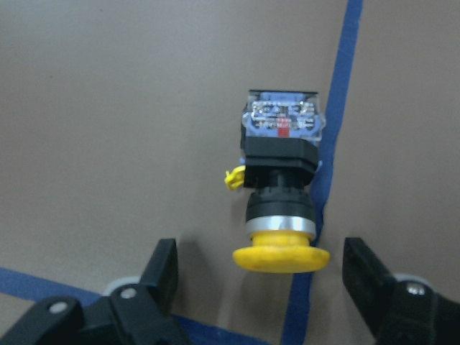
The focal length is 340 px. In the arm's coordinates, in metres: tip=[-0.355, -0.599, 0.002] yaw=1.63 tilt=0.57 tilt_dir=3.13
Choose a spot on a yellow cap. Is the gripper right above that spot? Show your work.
Yellow cap: pixel (278, 251)
Spot straight below the gripper: (260, 252)
Gap right in the image ~ 0.004 m
Gap up in the image ~ -0.004 m
Image right, in the arm's axes = (cos(yaw), sin(yaw)) = (cos(1.63), sin(1.63)) = (-0.059, 0.998)
Image up, in the arm's axes = (-sin(yaw), cos(yaw)) = (-0.998, -0.059)
Move = gap right * image right + gap up * image up = 0.004 * (-0.059, 0.998) + (-0.004) * (-0.998, -0.059) = (0.004, 0.004) m
Goal = tip + move = (-0.355, -0.599) + (0.004, 0.004) = (-0.351, -0.595) m
Length of the move = sqrt(0.004**2 + 0.004**2) = 0.006 m
Lined up (within 0.02 m)? 0.006 < 0.02, so yes
